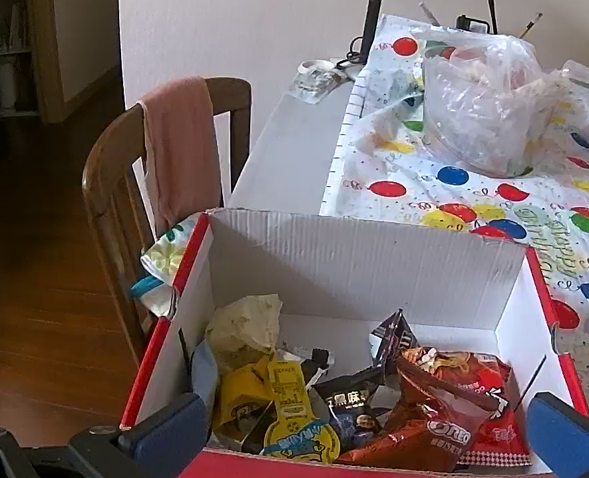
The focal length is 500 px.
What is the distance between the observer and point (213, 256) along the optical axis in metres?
0.42

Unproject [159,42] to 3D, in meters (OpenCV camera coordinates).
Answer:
(-0.347, -0.489, 1.146)

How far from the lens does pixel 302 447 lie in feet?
1.04

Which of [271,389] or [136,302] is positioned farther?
[136,302]

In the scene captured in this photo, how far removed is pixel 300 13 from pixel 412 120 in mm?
441

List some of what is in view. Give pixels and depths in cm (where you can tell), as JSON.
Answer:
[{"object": "pale bag", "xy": [247, 324], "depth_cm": 37.6}, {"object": "red bag", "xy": [496, 421]}, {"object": "brown Oreo bag", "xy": [425, 429], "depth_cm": 27.4}]

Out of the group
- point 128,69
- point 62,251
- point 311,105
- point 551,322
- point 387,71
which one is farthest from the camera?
point 62,251

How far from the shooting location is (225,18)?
3.595 feet

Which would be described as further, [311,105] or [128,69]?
[128,69]

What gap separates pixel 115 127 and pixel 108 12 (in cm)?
257.3

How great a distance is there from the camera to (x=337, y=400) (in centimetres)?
33.6

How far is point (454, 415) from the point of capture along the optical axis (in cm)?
28.0

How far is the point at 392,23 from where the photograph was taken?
0.92 m

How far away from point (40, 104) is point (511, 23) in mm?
2461

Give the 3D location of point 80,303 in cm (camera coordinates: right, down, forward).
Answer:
(-67.8, 18.9, 146.3)

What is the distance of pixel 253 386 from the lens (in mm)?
340

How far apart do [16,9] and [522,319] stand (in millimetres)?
3032

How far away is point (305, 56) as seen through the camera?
1.13 m
